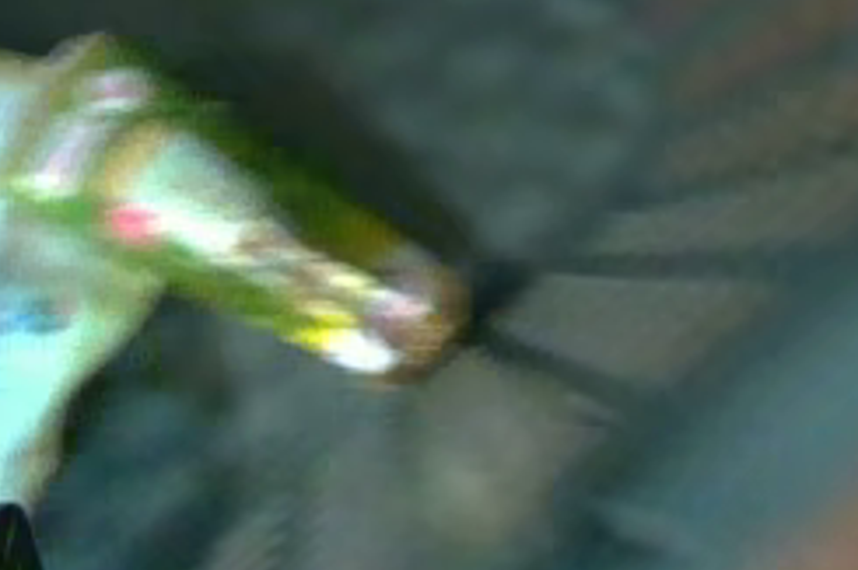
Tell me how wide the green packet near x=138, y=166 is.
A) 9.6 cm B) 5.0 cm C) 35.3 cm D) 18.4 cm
B

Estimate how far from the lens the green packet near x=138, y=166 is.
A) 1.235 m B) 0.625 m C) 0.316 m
C

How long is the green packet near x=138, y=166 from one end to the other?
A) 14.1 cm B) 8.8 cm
A

